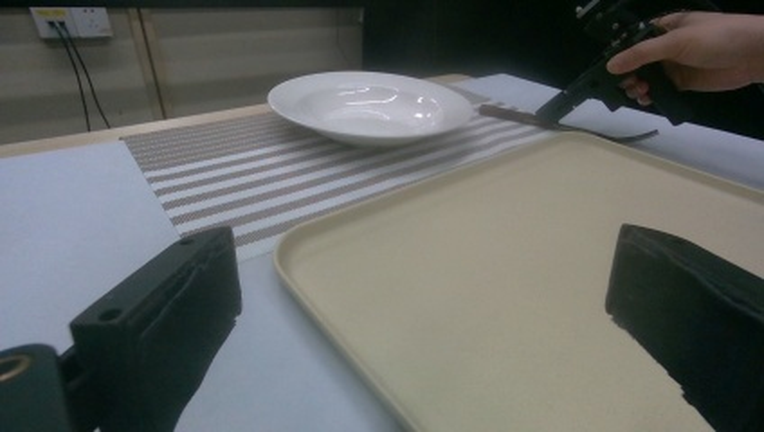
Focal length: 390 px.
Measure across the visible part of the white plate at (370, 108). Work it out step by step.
True size ≈ 20.2 cm
Edge pixels: (272, 108), (472, 108)
Size in pixels = 472 - 272 = 200 px
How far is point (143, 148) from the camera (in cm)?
35.7
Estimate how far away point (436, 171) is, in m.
0.36
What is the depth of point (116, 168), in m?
0.32
